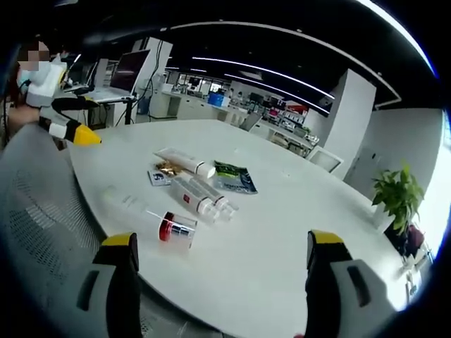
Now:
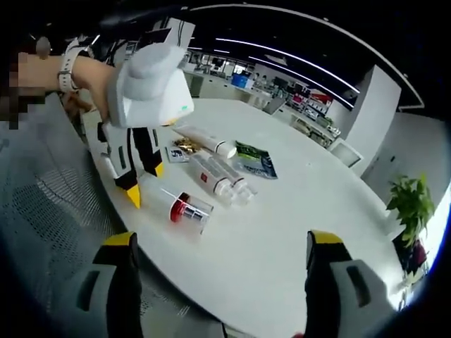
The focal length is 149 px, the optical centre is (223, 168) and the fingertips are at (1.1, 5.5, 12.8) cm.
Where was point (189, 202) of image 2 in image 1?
[175, 220]
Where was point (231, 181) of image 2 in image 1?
[212, 200]
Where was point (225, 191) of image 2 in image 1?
[208, 210]
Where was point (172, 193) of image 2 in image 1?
[157, 214]
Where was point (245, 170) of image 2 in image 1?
[225, 188]
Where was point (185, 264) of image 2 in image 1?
[177, 279]
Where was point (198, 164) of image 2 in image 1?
[180, 186]
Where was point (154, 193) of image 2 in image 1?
[141, 215]
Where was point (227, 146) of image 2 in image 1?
[206, 167]
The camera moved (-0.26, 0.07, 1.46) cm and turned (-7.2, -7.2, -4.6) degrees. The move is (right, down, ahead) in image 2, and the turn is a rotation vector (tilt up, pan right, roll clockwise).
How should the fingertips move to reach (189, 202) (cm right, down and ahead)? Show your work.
Same point in image 1: (175, 220)
Lens distortion: small
Without the rotation = (175, 220) rotated by (7.2, 7.2, 4.6) degrees = (193, 195)
Shift in y = 195 - 202 = -7 px, too small to triangulate
Estimated depth ≈ 19.1 cm
Right of the camera ≈ -4.4 cm
Down from the camera ≈ 4.6 cm
Offset = (right, down, depth) - fingertips = (-4.4, 4.6, 19.1) - (1.1, 5.5, 12.8) = (-5.5, -0.9, 6.3) cm
Between the fingers? no
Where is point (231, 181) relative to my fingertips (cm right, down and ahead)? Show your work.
Same point in image 1: (212, 200)
Lens distortion: small
Without the rotation = (212, 200) rotated by (7.2, 7.2, 4.6) degrees = (229, 181)
Shift in x = 229 - 231 = -2 px, too small to triangulate
Estimated depth ≈ 26.6 cm
Right of the camera = (x - centre x) × depth / focal length = (231 - 223) × 26.6 / 149 = 1.4 cm
Down from the camera = (y - centre y) × depth / focal length = (181 - 168) × 26.6 / 149 = 2.3 cm
Offset = (right, down, depth) - fingertips = (1.4, 2.3, 26.6) - (1.1, 5.5, 12.8) = (0.3, -3.2, 13.8) cm
Between the fingers? no
